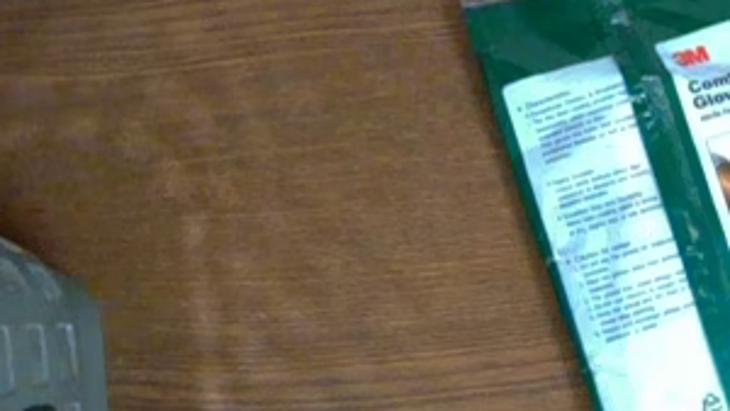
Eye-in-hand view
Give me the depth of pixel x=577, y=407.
Around 33.5 cm.

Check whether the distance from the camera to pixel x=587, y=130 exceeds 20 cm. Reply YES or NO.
YES

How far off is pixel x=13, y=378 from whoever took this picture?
The depth is 29.2 cm.

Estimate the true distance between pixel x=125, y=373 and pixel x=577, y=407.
About 20.4 cm, straight-line.

